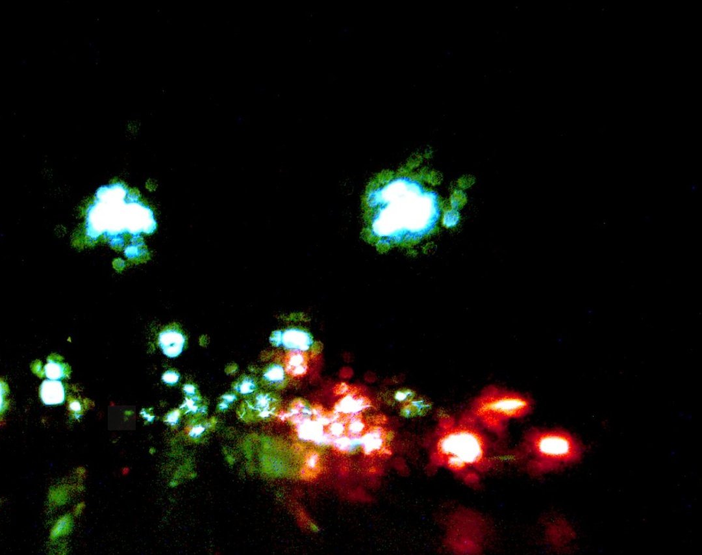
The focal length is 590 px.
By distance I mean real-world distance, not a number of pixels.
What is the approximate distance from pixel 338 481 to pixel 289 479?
1.36 m

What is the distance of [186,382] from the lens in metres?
56.1

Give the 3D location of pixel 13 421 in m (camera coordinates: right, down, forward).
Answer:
(-21.06, 8.44, 33.50)

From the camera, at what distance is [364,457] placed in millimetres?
25130

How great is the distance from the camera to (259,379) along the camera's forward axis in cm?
5924

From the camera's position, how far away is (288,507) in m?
10.7

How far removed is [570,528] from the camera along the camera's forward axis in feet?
35.5

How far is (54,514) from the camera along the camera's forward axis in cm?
995

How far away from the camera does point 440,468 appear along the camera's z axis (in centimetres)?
1221

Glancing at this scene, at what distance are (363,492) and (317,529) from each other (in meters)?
4.53

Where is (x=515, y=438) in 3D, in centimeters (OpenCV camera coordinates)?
(288, 284, 1111)

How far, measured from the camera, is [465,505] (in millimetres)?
11091

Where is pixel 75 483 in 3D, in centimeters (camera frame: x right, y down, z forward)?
(-796, 581, 1562)

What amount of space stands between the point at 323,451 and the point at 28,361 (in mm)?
22480

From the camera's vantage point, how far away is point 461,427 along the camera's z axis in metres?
11.4

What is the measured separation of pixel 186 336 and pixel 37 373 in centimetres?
1280
